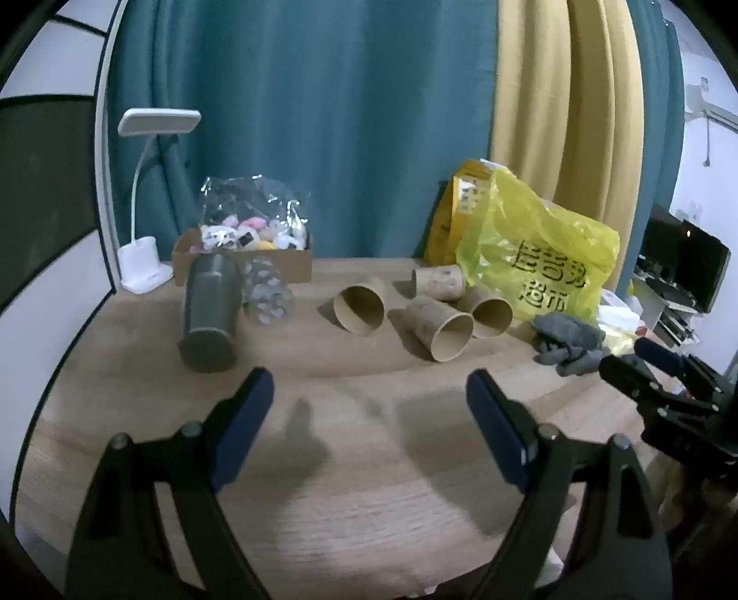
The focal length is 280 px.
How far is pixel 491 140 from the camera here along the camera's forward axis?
1.844 ft

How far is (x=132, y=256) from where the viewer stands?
0.355 m

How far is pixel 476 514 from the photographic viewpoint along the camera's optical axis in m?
0.158

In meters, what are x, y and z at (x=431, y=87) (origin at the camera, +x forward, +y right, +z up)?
(0.450, 0.134, 0.428)

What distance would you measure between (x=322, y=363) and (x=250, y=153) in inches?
15.66

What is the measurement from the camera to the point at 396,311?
421 mm

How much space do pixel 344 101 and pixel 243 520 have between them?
615mm

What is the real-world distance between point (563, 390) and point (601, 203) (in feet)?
2.076

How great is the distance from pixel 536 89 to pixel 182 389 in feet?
2.791

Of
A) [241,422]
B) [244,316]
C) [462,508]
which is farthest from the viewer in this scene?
[244,316]

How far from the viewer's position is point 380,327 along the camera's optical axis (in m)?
0.375

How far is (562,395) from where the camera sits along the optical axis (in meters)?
0.268

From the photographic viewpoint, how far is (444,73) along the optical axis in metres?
0.436

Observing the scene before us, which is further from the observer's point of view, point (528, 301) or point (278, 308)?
point (528, 301)

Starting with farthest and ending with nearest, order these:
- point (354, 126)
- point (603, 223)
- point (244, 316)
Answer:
point (603, 223) → point (354, 126) → point (244, 316)

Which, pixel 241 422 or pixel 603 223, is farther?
pixel 603 223

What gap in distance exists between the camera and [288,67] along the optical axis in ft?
1.219

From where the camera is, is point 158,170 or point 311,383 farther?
point 158,170

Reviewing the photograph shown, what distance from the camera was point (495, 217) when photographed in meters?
0.449

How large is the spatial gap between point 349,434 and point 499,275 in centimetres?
38.3

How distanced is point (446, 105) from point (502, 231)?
0.296m

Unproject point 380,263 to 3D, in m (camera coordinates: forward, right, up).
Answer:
(0.594, 0.031, 0.074)

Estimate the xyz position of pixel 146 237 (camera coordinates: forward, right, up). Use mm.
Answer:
(393, -394, 111)
